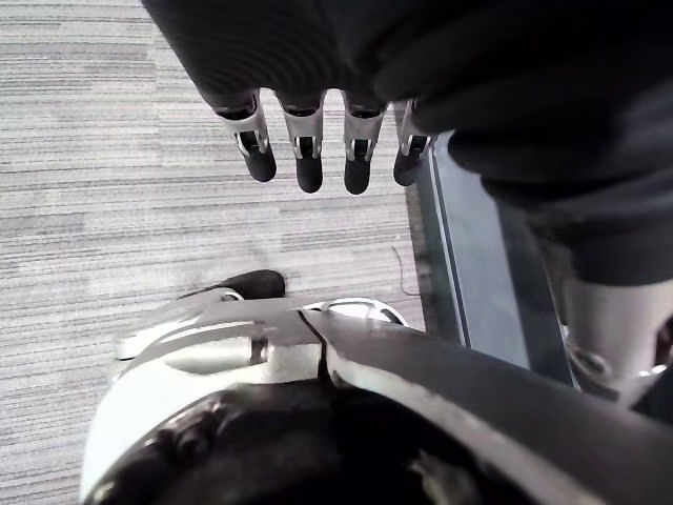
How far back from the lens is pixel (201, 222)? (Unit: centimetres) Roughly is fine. 56
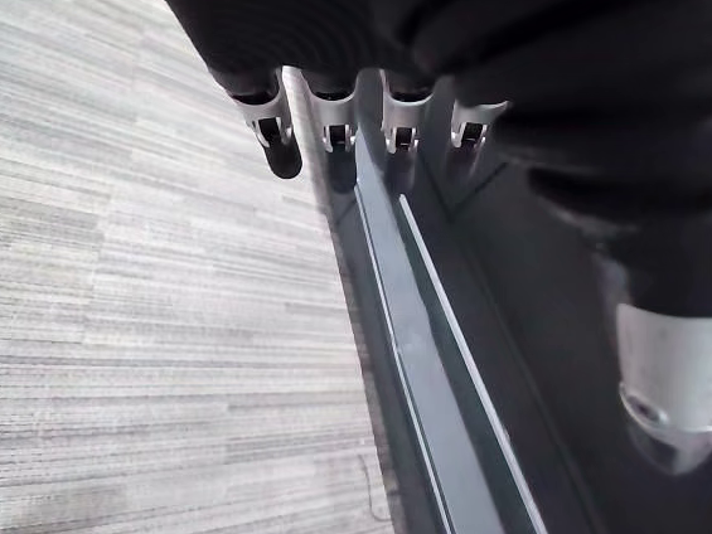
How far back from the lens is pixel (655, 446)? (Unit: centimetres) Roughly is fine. 9
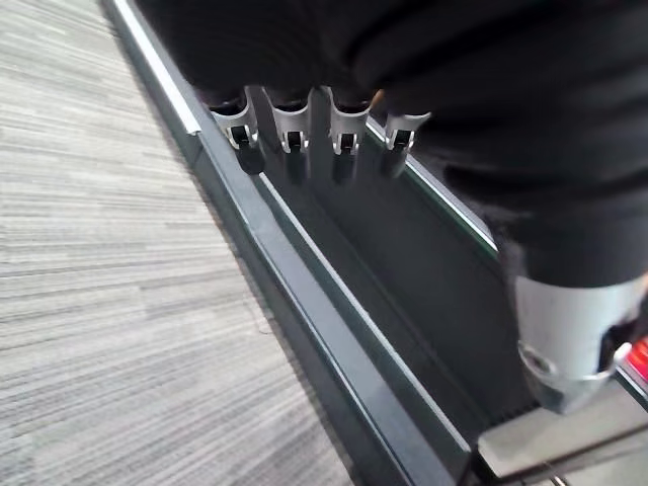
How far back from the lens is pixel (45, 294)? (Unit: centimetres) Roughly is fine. 53
